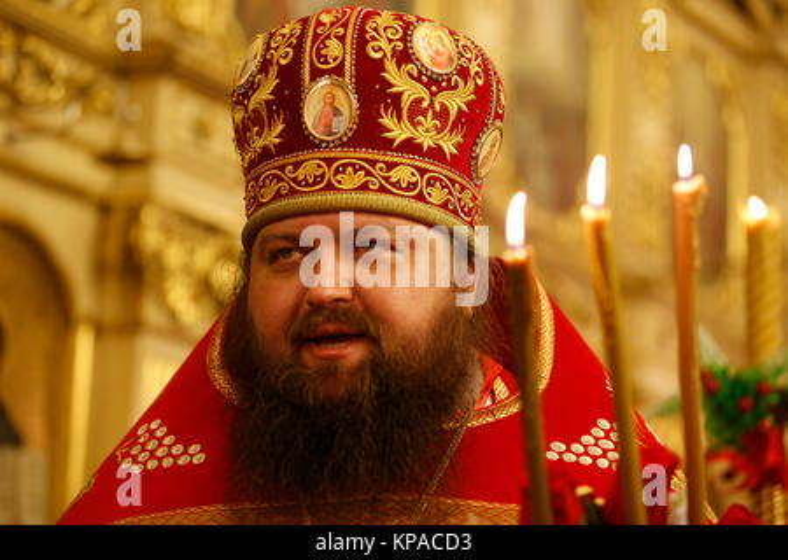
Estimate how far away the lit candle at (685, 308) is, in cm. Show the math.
Endpoints: (689, 145), (689, 524)
Real size ≈ 28.2 cm
Size in pixels = 524 - 145 = 379 px
Focal length ≈ 2990 px
Distance = focal length · real size / size in pixels = 2990 · 28.2 / 379 = 222.5 cm
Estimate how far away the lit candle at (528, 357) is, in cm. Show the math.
Endpoints: (511, 198), (544, 524)
Real size ≈ 24.1 cm
Size in pixels = √((544 - 511)² + (524 - 198)²) = 328 px
Distance = focal length · real size / size in pixels = 2990 · 24.1 / 328 = 219.7 cm
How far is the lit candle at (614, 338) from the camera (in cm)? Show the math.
Endpoints: (591, 159), (633, 524)
Real size ≈ 27.2 cm
Size in pixels = √((633 - 591)² + (524 - 159)²) = 367 px
Distance = focal length · real size / size in pixels = 2990 · 27.2 / 367 = 221.6 cm
